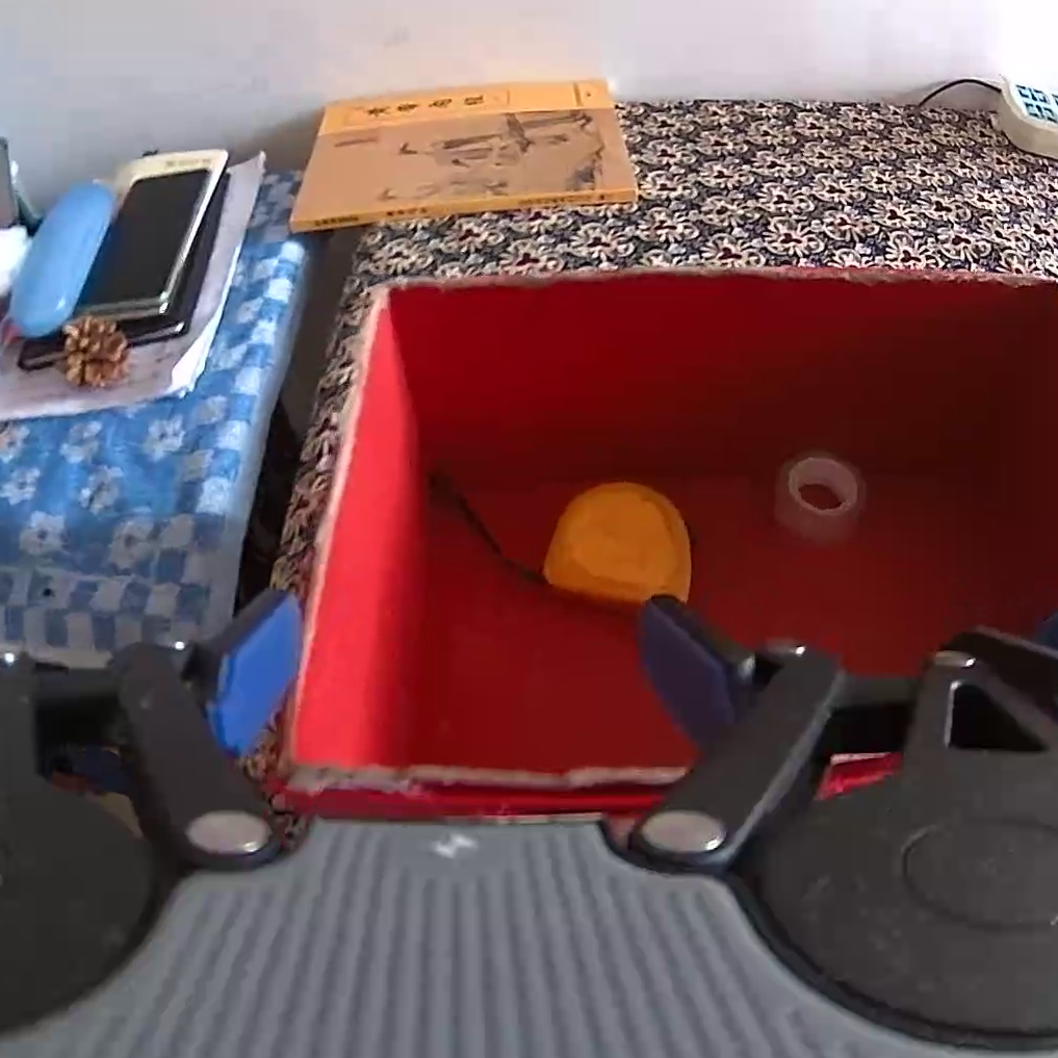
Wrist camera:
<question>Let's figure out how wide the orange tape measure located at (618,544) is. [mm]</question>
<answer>60mm</answer>
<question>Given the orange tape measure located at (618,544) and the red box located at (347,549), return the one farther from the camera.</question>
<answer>The orange tape measure</answer>
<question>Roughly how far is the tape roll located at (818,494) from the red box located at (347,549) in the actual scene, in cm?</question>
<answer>23.5cm</answer>
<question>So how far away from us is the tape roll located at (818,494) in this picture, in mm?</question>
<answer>347mm</answer>
